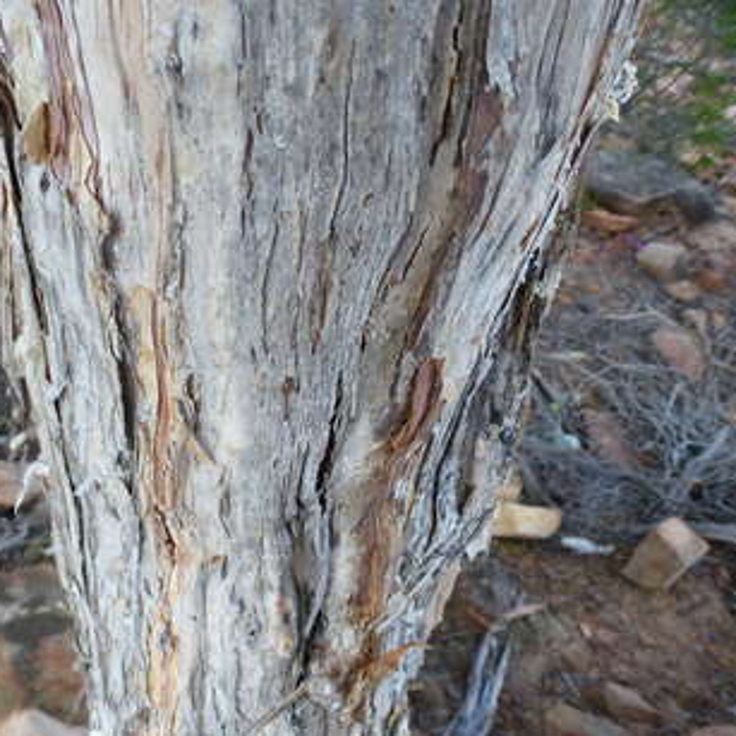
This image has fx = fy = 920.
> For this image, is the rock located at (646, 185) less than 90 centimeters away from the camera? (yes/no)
No
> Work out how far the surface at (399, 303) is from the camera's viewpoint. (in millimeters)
389 millimeters
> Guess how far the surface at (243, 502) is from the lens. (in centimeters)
43 centimeters
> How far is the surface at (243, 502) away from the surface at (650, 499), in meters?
0.82 meters
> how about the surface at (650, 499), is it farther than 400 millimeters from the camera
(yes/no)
Yes
